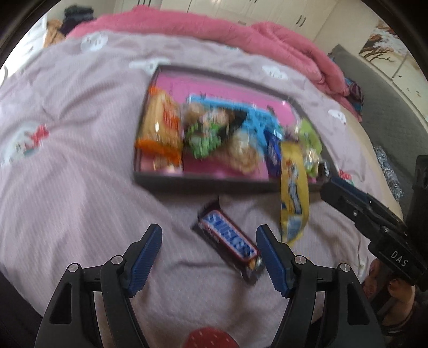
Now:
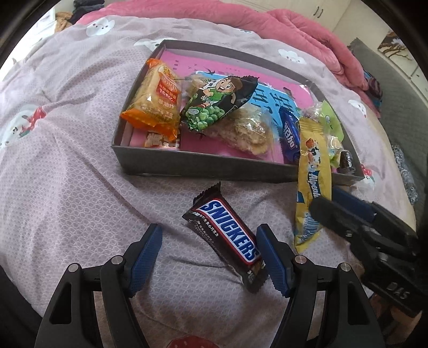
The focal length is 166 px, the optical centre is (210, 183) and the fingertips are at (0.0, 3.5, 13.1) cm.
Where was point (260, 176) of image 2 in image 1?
[250, 189]
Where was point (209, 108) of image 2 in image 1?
[209, 139]
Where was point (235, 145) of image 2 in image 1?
[228, 165]
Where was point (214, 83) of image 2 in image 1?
[211, 115]
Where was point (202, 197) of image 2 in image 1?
[204, 209]
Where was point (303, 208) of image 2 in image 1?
[286, 213]
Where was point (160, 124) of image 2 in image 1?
[168, 151]
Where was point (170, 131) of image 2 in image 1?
[176, 156]
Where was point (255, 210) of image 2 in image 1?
[248, 217]
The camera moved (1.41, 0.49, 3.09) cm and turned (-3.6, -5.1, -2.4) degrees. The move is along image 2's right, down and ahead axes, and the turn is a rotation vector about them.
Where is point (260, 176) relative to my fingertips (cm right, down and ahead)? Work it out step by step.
Same point in image 1: (250, 189)
Lens distortion: small
Corrected for the turn = (250, 189) rotated by (3.6, 5.1, 2.4) degrees = (266, 181)
Disparity in x = 266 - 260 = 6 px, too small to triangulate
Depth by eye ~ 13.5 cm
Right of the camera = (x - centre x) * depth / focal length = (260 - 210) * 13.5 / 166 = 4.1 cm
Down from the camera = (y - centre y) * depth / focal length = (176 - 183) * 13.5 / 166 = -0.6 cm
Offset = (right, down, depth) - fingertips = (4.1, -0.6, 13.5) - (0.0, 3.5, 13.1) = (4.1, -4.1, 0.4) cm
If I closed now, would that point be between the fingertips? no
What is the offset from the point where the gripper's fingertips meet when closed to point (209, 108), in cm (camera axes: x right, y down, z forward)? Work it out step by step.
Same point in image 1: (209, 139)
Lens distortion: too large to triangulate
Depth by eye ~ 11.1 cm
Right of the camera ~ -0.1 cm
Down from the camera ~ -5.4 cm
Offset = (right, down, depth) - fingertips = (-0.1, -5.4, 11.1) - (0.0, 3.5, 13.1) = (-0.1, -8.9, -2.0) cm
If I closed now, would that point be between the fingertips? no
